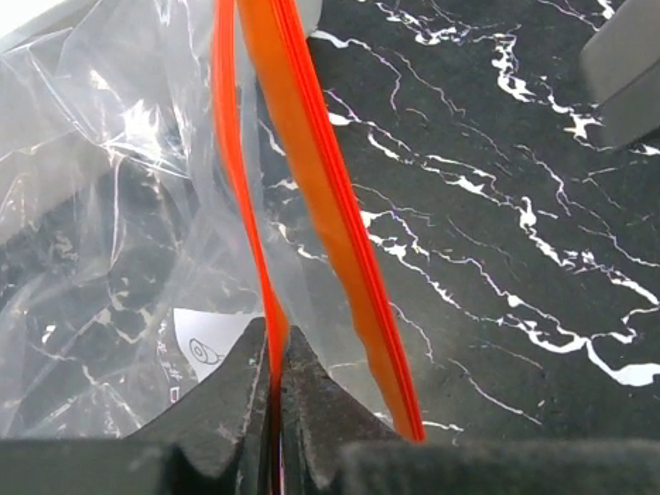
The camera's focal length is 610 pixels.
For pixel (272, 333) versus pixel (395, 37), the deeper object is pixel (395, 37).
The distance between the lens and pixel (351, 482) is thirty-five millimetres.
The straight-line distance between pixel (530, 359) and pixel (351, 482) is three hundred ten millimetres.
